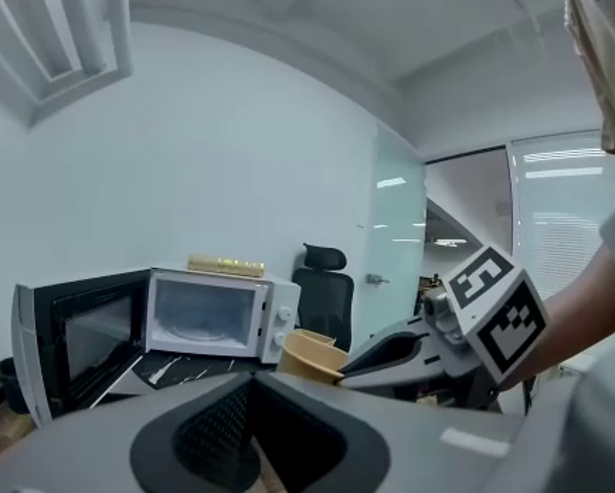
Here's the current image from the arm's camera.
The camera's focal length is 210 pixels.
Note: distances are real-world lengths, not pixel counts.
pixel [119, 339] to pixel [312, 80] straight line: 2.02 meters
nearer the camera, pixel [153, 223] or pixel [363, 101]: Pixel [153, 223]
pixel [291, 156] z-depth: 1.40 meters
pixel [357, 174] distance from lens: 1.75 meters
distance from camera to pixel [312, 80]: 1.54 meters
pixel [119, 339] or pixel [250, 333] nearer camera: Pixel [119, 339]
